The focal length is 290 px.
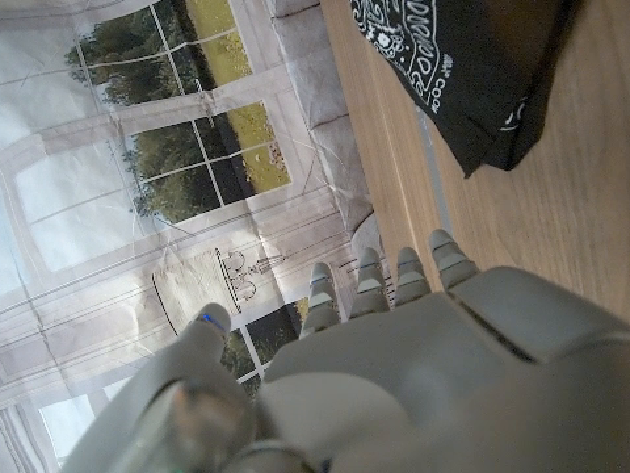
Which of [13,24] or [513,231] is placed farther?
[13,24]

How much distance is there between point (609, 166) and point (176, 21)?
24.37 inches

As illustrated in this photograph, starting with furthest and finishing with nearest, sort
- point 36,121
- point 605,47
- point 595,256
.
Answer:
1. point 36,121
2. point 595,256
3. point 605,47

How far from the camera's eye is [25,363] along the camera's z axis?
493 millimetres

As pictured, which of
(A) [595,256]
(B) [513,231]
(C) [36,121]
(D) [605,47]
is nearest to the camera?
(D) [605,47]

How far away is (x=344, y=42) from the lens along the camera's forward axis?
1.489 feet

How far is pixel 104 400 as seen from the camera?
1.557ft

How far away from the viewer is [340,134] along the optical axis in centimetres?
54.3

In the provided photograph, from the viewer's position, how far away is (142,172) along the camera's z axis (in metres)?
0.479

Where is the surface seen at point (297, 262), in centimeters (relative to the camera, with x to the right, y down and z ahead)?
(-3.1, 4.3, 52.4)

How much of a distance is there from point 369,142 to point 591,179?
0.344 metres

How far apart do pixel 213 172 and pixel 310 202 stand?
0.567 ft

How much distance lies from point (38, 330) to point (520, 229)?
67.7cm

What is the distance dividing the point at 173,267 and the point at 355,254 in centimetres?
31.8

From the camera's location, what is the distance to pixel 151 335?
0.478 meters

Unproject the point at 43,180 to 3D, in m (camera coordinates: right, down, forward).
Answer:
(-0.417, -0.078, 0.460)

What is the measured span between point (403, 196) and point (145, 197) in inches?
15.81

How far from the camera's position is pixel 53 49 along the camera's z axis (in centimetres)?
48.0

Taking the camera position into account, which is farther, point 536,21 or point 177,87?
point 177,87

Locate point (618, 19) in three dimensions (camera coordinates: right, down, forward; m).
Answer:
(0.124, -0.081, 0.119)

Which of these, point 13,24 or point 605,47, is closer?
point 605,47

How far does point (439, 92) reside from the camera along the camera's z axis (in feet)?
0.622

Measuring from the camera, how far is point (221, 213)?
498 millimetres
